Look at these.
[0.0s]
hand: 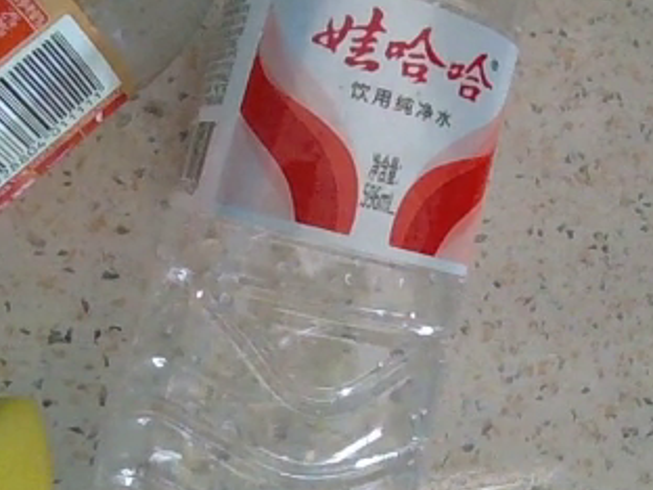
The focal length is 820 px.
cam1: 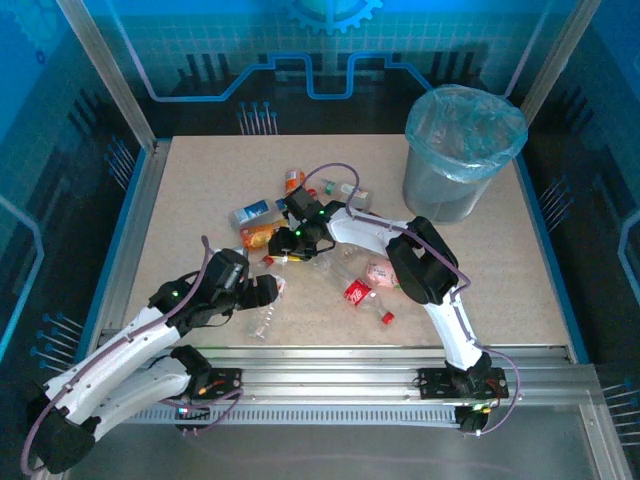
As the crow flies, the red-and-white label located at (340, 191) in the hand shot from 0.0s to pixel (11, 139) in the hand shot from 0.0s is 58mm.
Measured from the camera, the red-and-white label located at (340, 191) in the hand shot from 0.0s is 149mm away.
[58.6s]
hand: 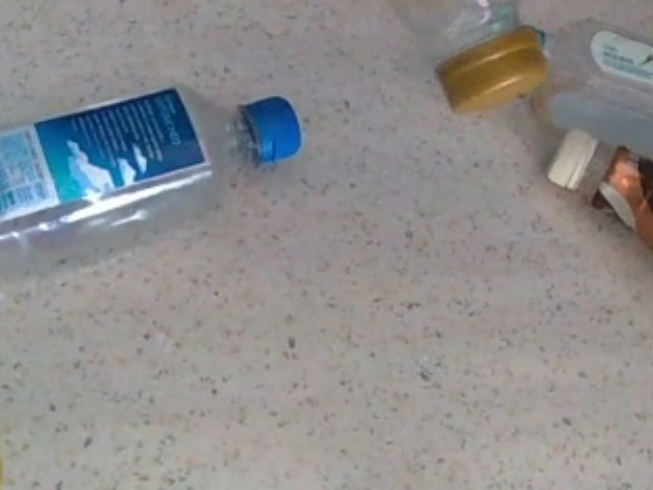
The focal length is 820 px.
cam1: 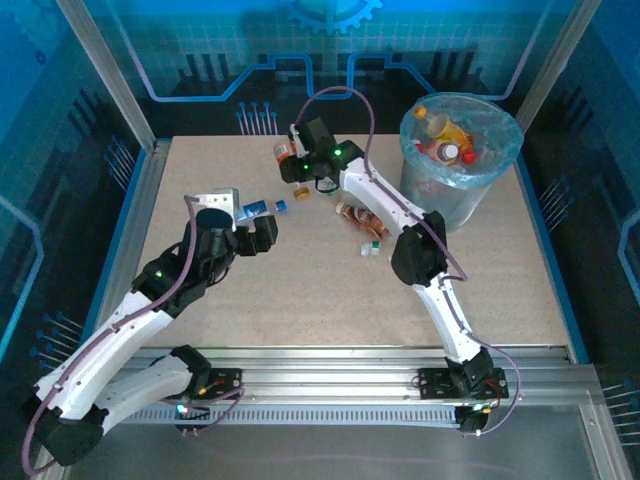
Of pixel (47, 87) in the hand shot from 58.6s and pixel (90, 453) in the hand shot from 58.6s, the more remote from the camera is pixel (47, 87) in the hand shot from 58.6s.
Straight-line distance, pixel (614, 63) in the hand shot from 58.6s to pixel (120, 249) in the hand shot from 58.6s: 272mm.
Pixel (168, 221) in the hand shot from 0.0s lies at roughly 201mm from the camera.
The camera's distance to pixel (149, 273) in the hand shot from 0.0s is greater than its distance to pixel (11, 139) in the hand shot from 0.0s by 60mm.
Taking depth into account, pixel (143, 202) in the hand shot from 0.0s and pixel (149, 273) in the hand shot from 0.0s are 17mm apart.
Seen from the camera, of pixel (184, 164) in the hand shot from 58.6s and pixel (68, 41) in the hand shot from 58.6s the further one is pixel (68, 41) in the hand shot from 58.6s.
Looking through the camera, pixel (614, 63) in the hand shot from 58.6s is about 425mm away.
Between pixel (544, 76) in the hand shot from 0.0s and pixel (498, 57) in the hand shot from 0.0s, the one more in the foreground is pixel (498, 57) in the hand shot from 0.0s.
